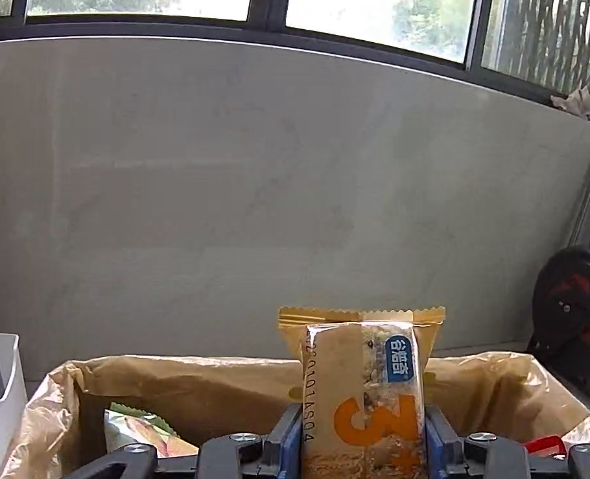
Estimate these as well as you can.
In three-dimensional space, how far apart are point (249, 89) and point (263, 164) in metres? Just the number.
=> 0.21
Compute the depth of point (207, 87) in camera coordinates. Answer in metres. Just the number.
=> 1.22
Please report the distance between the lens and point (34, 209). Answer in metres. Just the number.
=> 1.17
Depth to point (233, 8), please. Answer in metres. Just the number.
=> 1.31
Of point (502, 51) and point (263, 164), which has the smaller depth?
=> point (263, 164)
Would you say point (564, 129) lies more than 0.9m from where the camera is? Write 1 for yes and 0 for no.
=> 1
